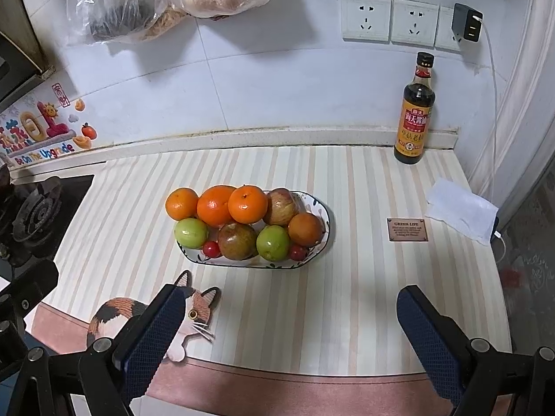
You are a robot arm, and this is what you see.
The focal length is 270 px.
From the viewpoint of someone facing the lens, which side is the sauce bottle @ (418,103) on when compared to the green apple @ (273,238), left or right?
left
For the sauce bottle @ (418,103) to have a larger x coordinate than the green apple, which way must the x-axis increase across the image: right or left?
right
